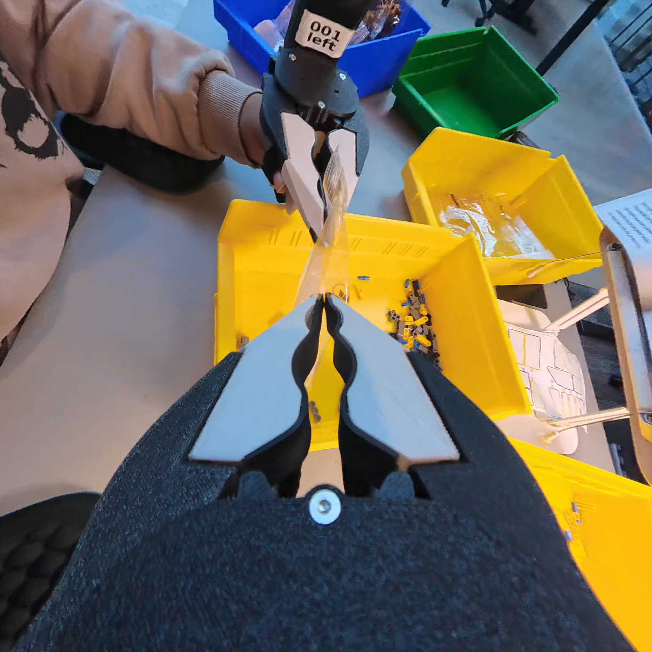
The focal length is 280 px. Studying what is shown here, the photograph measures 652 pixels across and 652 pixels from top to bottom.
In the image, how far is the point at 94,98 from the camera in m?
0.296

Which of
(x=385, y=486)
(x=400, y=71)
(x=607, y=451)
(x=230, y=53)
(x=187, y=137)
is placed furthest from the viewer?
(x=400, y=71)

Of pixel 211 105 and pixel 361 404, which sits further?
pixel 211 105

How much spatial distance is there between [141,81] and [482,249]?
1.590 ft

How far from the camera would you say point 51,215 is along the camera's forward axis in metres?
0.274

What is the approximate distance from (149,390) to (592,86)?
5022mm

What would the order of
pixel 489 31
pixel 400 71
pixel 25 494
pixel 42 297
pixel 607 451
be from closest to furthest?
pixel 25 494
pixel 42 297
pixel 607 451
pixel 400 71
pixel 489 31

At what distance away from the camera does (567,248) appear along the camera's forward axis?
48.3cm

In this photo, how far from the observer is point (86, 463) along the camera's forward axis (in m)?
0.238

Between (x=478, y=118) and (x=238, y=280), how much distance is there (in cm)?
68.6

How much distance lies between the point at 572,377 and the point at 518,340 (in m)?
0.094

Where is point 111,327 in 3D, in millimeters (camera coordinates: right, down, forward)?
(-210, 1, 277)

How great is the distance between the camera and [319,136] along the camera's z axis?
239 millimetres

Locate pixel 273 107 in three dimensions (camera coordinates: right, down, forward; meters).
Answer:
(-0.039, -0.163, 0.209)

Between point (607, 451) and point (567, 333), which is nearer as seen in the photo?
point (607, 451)

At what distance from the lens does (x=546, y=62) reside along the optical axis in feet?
7.917

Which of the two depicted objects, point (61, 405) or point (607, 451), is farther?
point (607, 451)

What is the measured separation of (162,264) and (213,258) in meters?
0.053

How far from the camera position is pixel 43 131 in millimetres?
262

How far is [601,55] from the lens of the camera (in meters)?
3.600

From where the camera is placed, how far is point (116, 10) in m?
0.269

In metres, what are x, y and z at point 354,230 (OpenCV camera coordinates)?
(0.031, -0.103, 0.303)

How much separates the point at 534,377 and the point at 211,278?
464 millimetres
